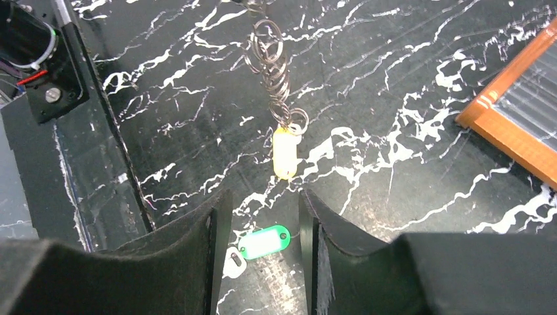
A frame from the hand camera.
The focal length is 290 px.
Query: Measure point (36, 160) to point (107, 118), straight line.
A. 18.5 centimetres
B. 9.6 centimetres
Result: B
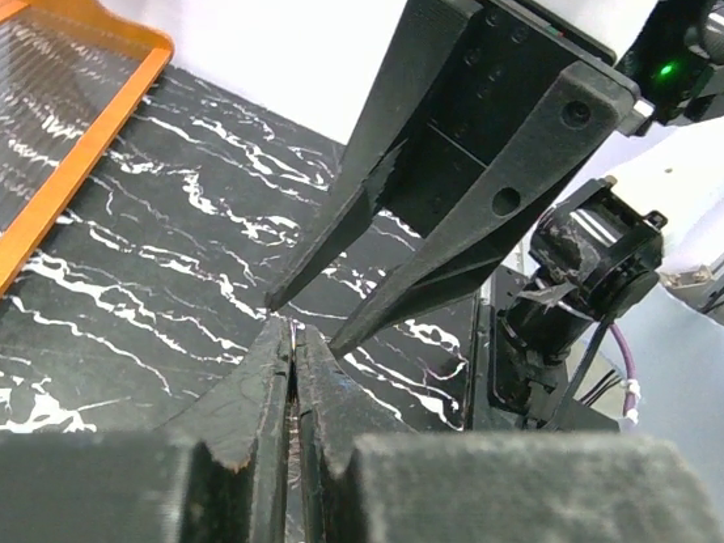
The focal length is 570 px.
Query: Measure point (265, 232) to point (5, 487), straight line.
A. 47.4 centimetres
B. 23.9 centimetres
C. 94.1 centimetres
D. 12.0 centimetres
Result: A
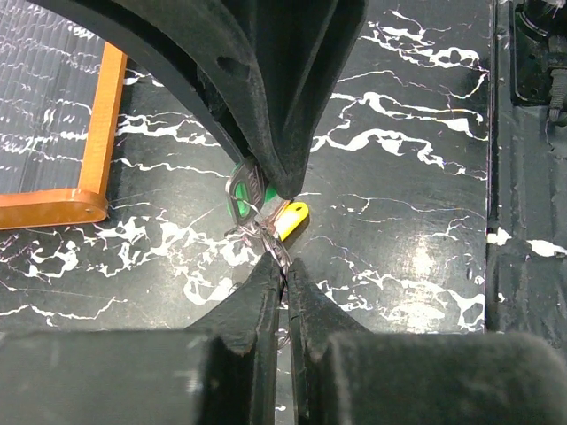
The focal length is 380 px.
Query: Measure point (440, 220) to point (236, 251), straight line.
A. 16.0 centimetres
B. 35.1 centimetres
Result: A
